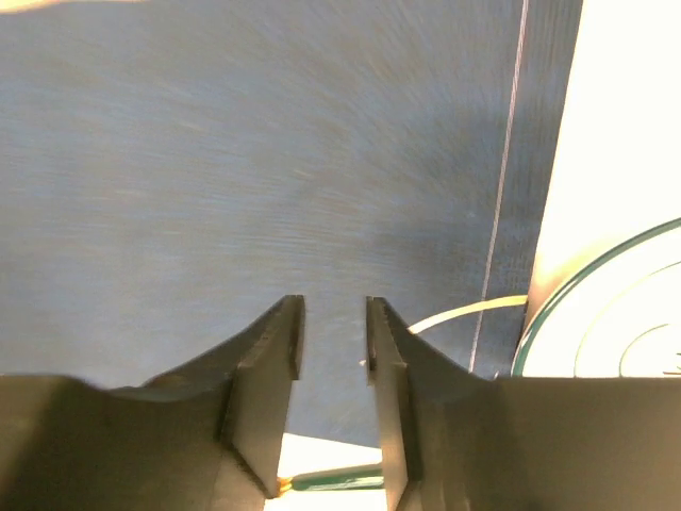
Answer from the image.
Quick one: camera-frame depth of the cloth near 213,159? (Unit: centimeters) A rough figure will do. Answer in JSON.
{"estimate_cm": 20}
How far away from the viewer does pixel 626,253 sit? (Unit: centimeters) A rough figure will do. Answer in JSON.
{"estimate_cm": 17}
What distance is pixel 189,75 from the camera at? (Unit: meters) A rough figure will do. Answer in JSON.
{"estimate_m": 0.18}
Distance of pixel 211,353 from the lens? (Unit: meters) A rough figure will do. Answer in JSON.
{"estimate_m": 0.09}
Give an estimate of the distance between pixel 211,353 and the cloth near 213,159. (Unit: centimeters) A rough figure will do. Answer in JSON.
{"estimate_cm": 13}
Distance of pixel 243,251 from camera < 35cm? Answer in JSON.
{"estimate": true}
